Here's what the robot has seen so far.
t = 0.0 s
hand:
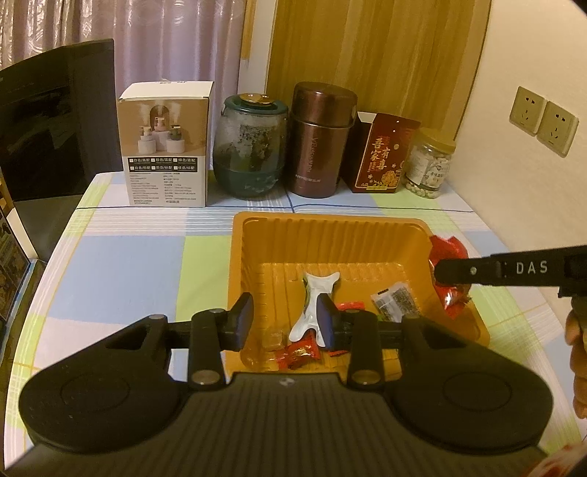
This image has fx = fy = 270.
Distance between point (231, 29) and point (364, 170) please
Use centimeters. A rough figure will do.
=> 97 centimetres
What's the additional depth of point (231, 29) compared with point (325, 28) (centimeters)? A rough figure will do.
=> 55 centimetres
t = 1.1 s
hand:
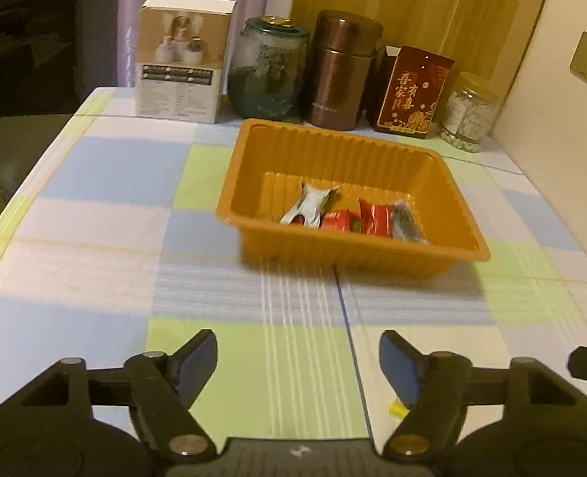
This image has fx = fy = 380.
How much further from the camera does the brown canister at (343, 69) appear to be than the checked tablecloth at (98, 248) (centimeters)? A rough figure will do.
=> 22 centimetres
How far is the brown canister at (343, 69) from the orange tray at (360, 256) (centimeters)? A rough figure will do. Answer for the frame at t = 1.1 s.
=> 35 centimetres
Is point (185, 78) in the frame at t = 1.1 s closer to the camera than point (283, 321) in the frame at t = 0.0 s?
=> no
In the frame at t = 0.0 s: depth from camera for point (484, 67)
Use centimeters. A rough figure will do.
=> 45 centimetres
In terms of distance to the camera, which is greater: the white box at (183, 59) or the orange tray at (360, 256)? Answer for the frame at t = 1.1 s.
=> the white box
